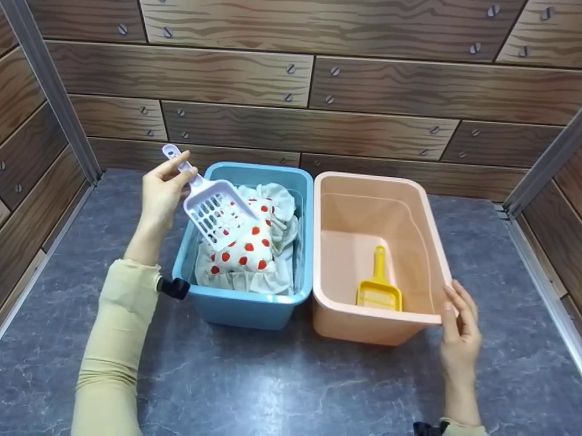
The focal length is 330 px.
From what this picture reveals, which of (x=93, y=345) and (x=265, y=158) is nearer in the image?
(x=93, y=345)

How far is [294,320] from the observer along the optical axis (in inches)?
26.87

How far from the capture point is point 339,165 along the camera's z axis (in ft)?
2.955

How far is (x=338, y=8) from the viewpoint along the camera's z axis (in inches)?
24.32

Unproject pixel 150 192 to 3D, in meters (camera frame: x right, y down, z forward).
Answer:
(-0.201, -0.037, 0.455)

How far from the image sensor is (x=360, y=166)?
35.60 inches

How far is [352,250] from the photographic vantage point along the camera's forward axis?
80.8 centimetres

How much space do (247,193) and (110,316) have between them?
39.3cm

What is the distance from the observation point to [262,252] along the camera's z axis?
61.6 centimetres

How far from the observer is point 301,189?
729 mm

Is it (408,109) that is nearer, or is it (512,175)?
(408,109)

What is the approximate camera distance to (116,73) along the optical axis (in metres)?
0.710

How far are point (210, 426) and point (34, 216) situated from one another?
0.608 m

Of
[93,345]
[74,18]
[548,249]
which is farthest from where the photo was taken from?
[548,249]

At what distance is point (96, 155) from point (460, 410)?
986mm

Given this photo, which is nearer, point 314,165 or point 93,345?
point 93,345

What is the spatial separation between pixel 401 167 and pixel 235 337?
0.604m

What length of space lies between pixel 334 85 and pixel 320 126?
0.106 metres

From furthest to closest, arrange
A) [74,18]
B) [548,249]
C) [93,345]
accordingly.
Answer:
[548,249] > [74,18] > [93,345]

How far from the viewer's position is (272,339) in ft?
2.120

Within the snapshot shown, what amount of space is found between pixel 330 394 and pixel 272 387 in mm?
103

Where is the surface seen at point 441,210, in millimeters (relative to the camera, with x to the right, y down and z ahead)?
(400, -22, 925)

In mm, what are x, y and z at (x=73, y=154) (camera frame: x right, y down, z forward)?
(-586, -171, 832)
